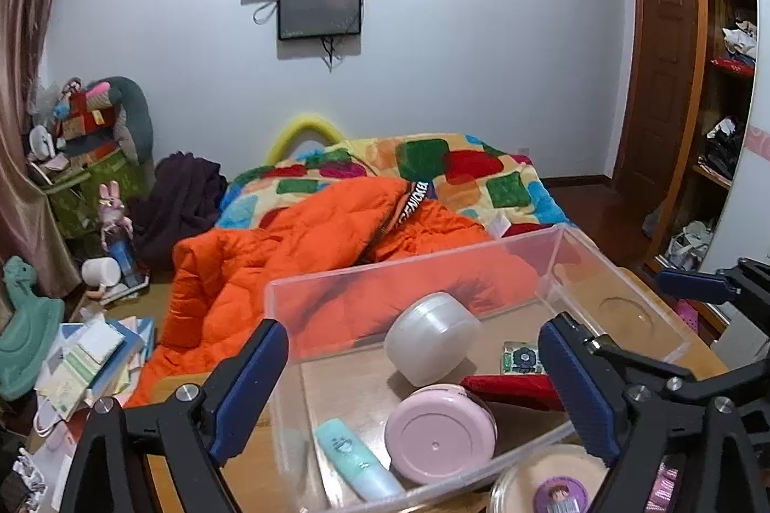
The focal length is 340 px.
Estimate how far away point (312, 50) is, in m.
1.42
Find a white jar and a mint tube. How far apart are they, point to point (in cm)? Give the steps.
White jar: pixel (432, 338), depth ≈ 19.3 cm
Mint tube: pixel (358, 459), depth ≈ 16.6 cm
Difference across the image ≈ 8.5 cm
Depth difference = 19.3 − 16.6 = 2.7 cm
Total distance = √(difference across the image² + depth difference²) = √(8.5² + 2.7²) = 8.9 cm
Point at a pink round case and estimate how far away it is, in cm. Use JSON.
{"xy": [440, 433], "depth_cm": 15.2}
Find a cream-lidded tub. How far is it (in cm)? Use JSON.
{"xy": [551, 504], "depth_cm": 10.7}
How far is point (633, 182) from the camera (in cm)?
204.8
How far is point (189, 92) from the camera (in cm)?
130.1
